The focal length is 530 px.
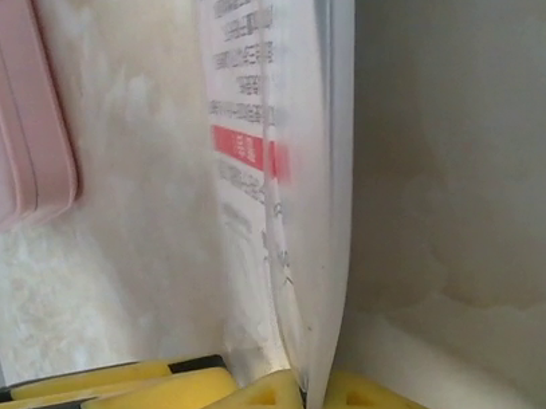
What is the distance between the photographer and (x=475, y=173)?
3.42 inches

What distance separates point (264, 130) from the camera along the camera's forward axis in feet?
0.358

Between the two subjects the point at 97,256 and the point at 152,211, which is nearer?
the point at 152,211

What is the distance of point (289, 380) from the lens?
3.39 inches

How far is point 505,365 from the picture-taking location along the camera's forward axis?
9.0 cm

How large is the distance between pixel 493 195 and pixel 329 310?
33mm

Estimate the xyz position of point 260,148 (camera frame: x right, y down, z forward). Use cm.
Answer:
(-0.2, -1.2, 11.3)

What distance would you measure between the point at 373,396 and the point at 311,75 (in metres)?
0.052

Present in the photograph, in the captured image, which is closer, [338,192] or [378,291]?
[338,192]

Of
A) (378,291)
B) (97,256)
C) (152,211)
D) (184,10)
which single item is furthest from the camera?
(97,256)

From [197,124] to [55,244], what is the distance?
16.6 cm

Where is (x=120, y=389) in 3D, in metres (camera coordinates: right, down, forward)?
(-0.035, 0.043, 0.125)

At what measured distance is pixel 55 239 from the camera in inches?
11.06

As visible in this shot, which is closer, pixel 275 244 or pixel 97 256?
pixel 275 244

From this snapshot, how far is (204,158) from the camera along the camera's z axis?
0.152 meters

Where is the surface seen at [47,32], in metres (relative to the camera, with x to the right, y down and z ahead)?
(-0.094, -0.072, 0.227)

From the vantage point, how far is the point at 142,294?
0.684ft

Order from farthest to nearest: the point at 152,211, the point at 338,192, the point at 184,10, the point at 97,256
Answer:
the point at 97,256
the point at 152,211
the point at 184,10
the point at 338,192

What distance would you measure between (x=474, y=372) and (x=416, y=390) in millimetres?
16

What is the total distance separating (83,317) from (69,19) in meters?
0.145

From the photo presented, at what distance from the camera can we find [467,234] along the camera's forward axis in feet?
0.297

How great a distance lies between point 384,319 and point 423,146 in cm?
3.9

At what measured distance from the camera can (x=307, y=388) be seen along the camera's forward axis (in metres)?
0.081
